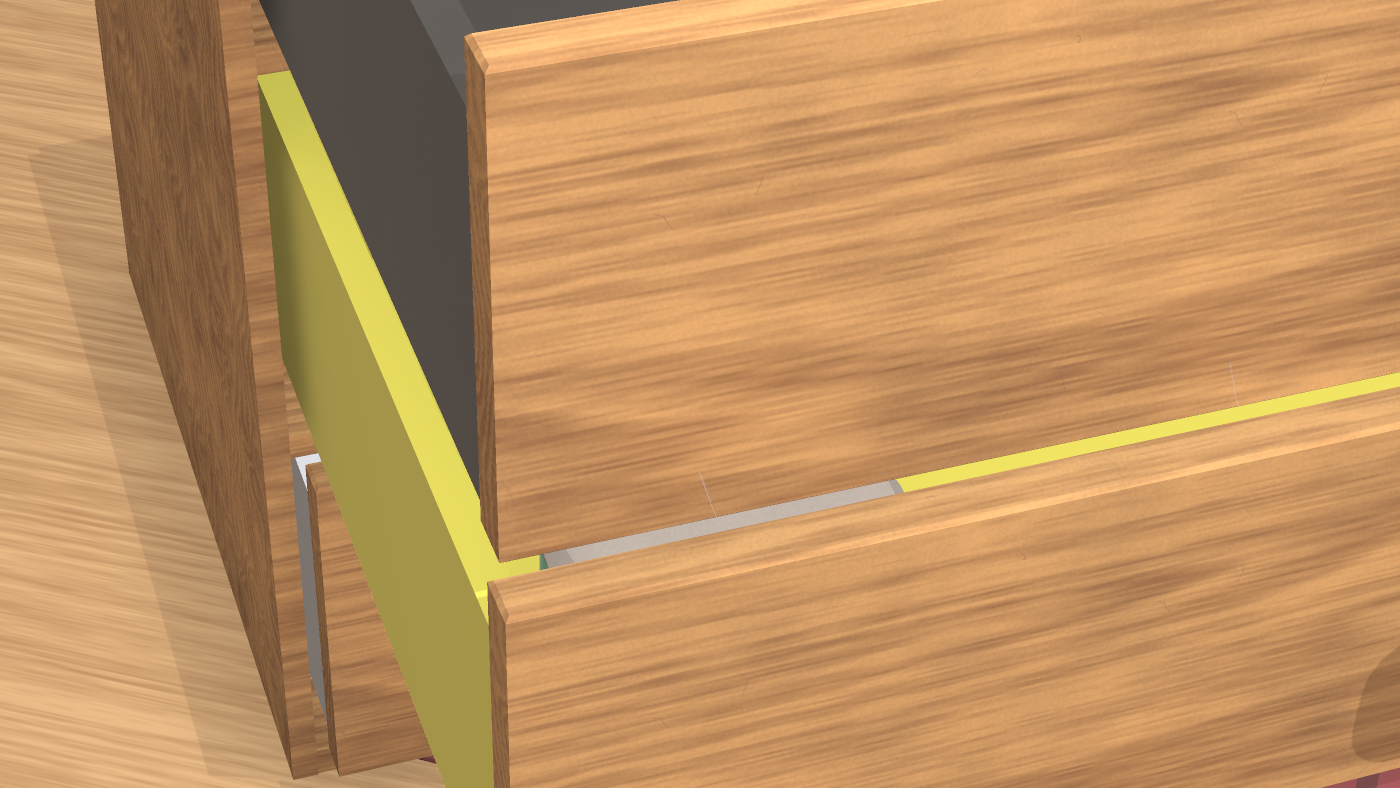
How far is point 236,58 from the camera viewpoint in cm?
63.8

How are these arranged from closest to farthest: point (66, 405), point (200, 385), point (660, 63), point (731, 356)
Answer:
1. point (660, 63)
2. point (731, 356)
3. point (200, 385)
4. point (66, 405)

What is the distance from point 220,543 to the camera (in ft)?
2.781

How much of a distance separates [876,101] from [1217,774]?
0.205 meters

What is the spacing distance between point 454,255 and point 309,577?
286 mm

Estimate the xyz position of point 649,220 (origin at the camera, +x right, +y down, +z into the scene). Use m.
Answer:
(-0.008, -0.029, 0.465)

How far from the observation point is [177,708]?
0.802 m

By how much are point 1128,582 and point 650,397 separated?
12.0cm

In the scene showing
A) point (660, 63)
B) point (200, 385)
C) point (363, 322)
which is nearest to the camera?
point (660, 63)

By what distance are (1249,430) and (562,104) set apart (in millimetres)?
176

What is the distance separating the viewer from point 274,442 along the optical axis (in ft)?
2.322

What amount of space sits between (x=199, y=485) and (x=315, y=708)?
11.2 centimetres

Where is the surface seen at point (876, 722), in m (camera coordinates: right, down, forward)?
(0.035, 0.065, 0.555)

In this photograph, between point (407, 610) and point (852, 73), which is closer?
point (852, 73)

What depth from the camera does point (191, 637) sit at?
0.825 metres

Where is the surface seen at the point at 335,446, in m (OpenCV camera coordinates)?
(-0.087, 0.013, 0.674)

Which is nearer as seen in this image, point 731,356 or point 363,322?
point 731,356

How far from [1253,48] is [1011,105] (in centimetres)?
4.6

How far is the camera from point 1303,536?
56.5 centimetres

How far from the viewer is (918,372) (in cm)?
50.6

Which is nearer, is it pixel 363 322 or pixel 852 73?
pixel 852 73

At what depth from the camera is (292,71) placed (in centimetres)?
62.9

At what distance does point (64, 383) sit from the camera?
918mm
